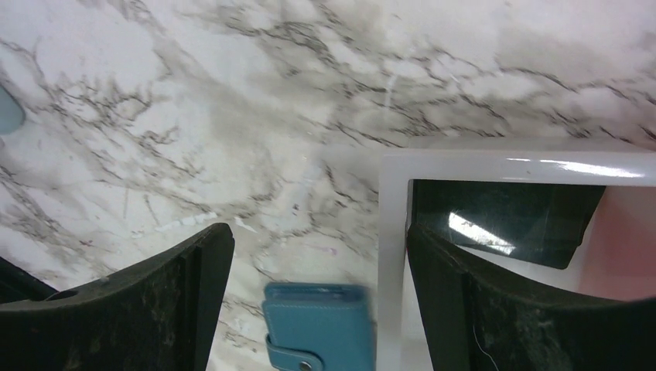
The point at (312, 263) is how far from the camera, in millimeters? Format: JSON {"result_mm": 236}
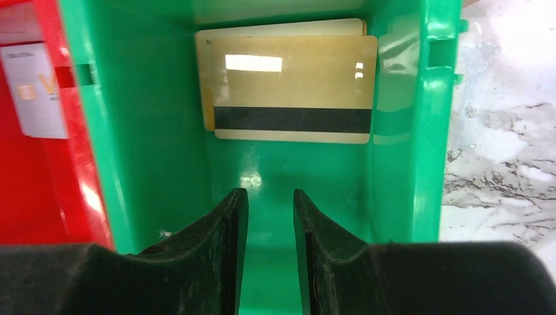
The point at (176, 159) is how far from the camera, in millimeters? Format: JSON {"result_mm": 141}
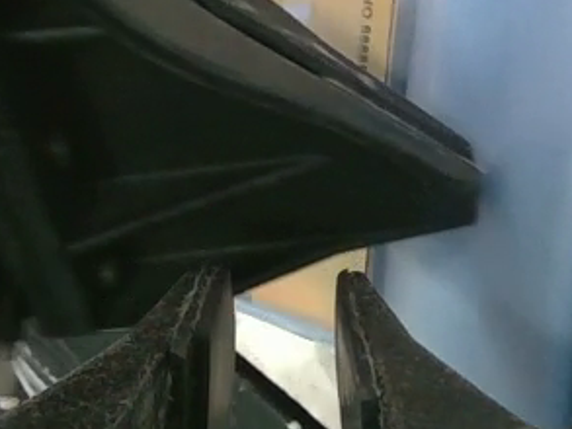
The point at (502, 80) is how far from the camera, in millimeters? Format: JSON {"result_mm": 158}
